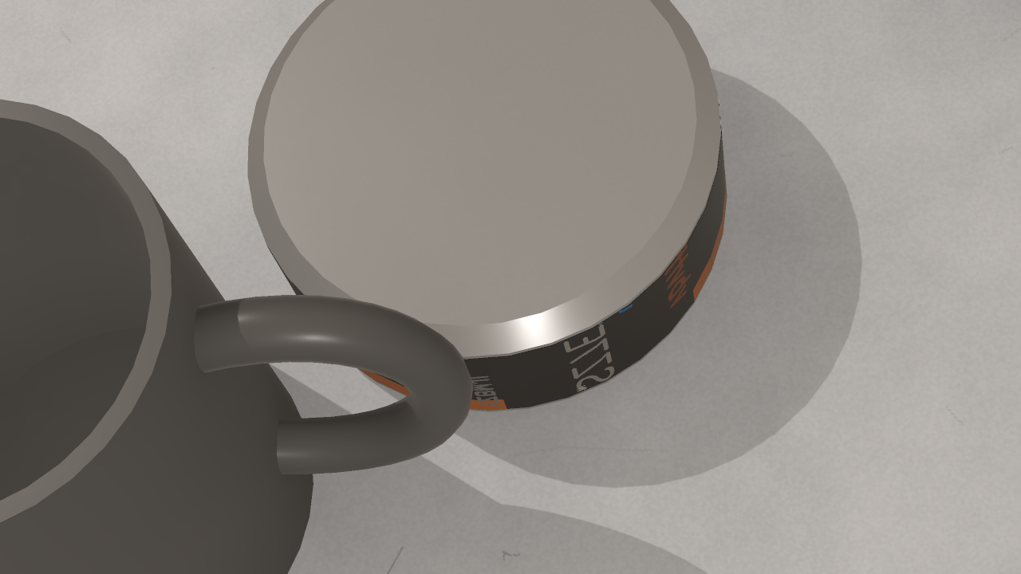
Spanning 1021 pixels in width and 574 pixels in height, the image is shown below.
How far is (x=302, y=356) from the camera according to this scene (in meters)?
0.285

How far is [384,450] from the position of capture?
327 millimetres

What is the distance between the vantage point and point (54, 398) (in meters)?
0.365

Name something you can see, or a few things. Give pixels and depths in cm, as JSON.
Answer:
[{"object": "mug", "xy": [181, 410], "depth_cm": 28.4}]

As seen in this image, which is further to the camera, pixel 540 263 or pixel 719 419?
pixel 719 419

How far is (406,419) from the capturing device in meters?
0.319

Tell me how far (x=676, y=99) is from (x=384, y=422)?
0.247 ft

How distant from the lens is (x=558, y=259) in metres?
0.327

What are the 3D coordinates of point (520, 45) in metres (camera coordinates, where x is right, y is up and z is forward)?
(0.002, 0.043, 0.345)

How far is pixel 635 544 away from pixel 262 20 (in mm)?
136

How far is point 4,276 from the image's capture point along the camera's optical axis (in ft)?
1.114

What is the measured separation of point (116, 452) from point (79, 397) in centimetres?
9.7

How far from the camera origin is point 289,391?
14.29 inches

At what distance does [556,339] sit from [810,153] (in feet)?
0.240

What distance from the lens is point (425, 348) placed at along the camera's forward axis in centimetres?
29.2

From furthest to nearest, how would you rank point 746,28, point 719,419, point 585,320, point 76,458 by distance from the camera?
point 746,28 → point 719,419 → point 585,320 → point 76,458

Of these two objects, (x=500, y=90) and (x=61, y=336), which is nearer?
(x=500, y=90)

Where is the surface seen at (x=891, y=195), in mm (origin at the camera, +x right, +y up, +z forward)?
(71, 17, 362)
